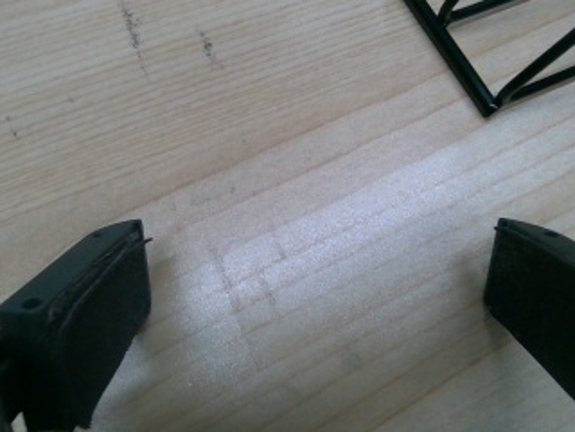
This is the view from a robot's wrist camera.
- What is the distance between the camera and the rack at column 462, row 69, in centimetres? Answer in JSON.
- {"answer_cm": 12.0}
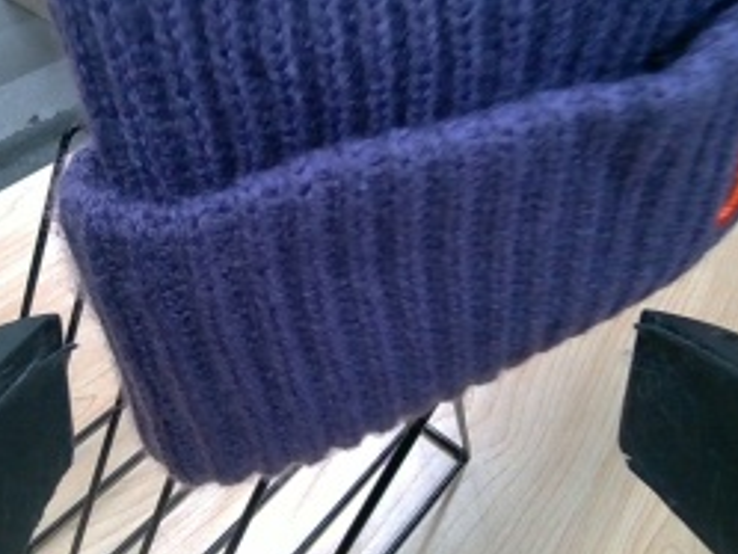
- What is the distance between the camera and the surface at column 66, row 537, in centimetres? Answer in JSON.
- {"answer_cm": 28.4}
